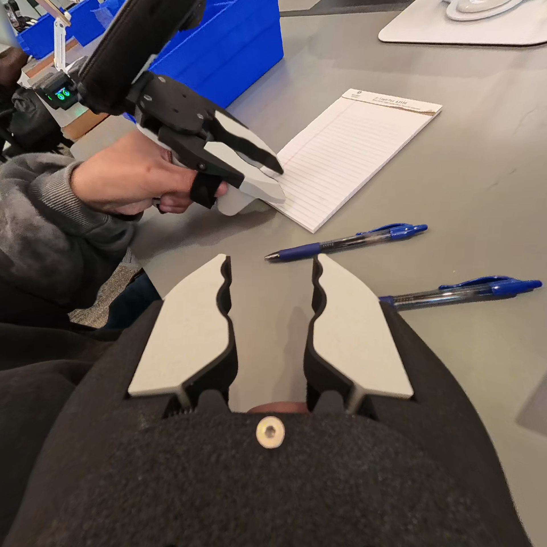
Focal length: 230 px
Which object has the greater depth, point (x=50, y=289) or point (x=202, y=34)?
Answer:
Point (x=202, y=34).
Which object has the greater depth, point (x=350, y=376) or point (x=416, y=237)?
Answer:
Point (x=416, y=237).
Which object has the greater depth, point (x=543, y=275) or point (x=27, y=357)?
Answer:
Point (x=27, y=357).
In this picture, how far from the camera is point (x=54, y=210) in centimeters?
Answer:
Approx. 22.4 cm.
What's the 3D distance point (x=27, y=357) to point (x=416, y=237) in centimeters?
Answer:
Approx. 39.5 cm.
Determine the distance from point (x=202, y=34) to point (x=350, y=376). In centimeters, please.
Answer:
Approx. 47.2 cm.
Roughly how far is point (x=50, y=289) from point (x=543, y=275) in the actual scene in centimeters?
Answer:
Approx. 45.4 cm.
